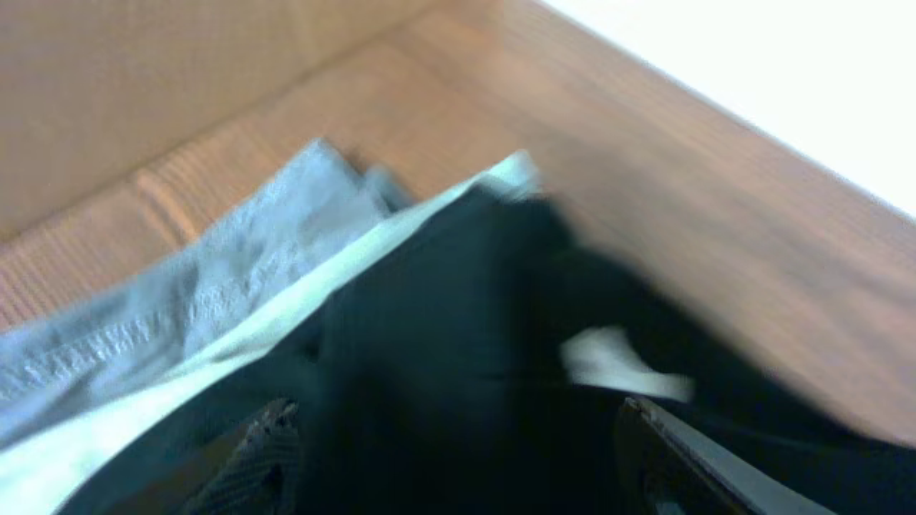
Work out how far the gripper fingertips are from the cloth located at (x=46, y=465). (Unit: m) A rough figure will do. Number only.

0.16

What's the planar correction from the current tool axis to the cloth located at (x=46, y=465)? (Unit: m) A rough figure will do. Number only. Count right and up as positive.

(-0.14, -0.06)

